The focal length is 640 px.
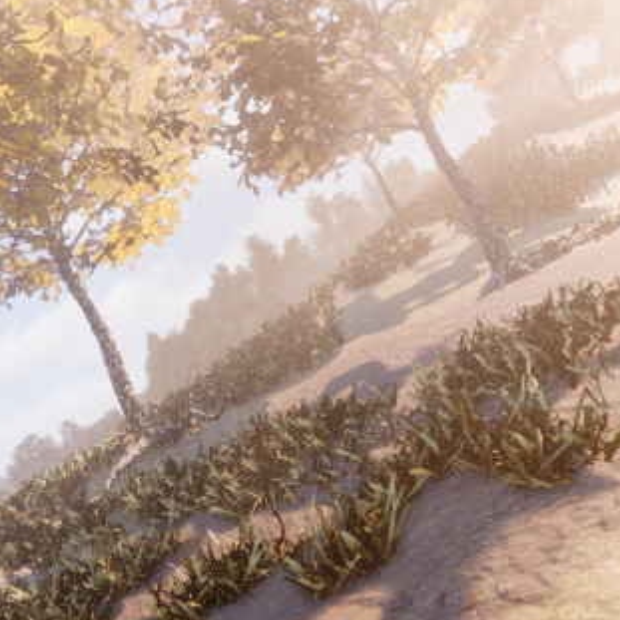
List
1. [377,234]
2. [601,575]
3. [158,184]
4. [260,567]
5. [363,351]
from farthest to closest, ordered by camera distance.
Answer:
1. [377,234]
2. [158,184]
3. [363,351]
4. [260,567]
5. [601,575]

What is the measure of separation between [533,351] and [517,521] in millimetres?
5998

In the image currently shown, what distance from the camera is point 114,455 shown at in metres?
25.8

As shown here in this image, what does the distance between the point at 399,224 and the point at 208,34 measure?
2068 centimetres

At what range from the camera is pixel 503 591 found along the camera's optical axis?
7032 millimetres

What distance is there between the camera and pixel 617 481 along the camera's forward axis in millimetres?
8235

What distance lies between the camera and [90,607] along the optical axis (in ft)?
41.2

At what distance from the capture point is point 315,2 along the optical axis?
22812mm

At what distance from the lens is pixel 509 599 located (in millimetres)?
6863

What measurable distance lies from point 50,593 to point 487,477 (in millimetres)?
9911

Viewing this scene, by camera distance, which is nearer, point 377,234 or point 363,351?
point 363,351

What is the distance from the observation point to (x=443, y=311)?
23505mm

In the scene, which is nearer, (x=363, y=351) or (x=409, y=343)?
(x=409, y=343)

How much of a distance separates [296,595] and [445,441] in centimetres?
385

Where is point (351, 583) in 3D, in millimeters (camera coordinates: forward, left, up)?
(8697, -578, -3882)

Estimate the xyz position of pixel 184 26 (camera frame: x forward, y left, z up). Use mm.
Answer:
(25796, 4962, 10851)

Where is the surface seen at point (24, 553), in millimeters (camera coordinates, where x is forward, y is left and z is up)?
(16649, 7846, -6728)

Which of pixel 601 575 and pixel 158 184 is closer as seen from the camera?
pixel 601 575

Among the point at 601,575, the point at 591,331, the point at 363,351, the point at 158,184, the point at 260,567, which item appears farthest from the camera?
the point at 158,184

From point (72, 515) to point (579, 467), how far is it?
15286mm

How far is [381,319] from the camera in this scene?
2713cm

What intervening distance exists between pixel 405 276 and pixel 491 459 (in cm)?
2359

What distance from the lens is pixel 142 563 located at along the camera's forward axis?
42.1 ft
